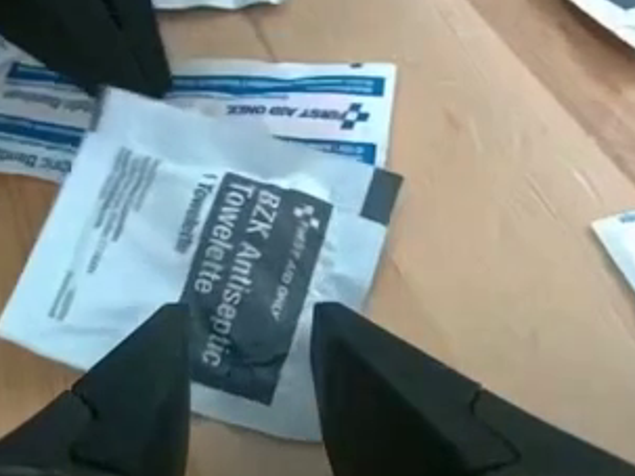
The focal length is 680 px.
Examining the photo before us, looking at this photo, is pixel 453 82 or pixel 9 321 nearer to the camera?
pixel 9 321

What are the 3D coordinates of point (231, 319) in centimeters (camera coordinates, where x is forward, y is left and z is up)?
(11.9, 1.5, -1.4)

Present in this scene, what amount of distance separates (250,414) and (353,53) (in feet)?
0.262

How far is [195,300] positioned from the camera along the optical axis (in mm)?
120

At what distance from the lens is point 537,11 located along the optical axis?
15.2 cm

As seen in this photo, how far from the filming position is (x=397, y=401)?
3.01 inches

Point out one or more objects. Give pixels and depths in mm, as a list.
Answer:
- dark label [210,256]: 125 mm
- blue-printed bandage strip [275,93]: 143 mm

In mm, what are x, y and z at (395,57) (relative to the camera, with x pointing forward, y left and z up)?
(147, -16, 38)

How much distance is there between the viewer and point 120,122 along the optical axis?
0.139 m

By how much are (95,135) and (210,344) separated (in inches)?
2.13

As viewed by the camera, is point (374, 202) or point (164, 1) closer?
point (374, 202)

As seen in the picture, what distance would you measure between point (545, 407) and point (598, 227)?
0.111 ft

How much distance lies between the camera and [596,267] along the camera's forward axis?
0.123m

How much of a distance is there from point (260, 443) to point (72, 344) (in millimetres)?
38

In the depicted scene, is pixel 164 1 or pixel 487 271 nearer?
pixel 487 271

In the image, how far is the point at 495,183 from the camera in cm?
13.2

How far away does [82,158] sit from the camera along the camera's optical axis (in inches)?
5.35

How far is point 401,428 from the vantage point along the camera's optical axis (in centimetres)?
7.6
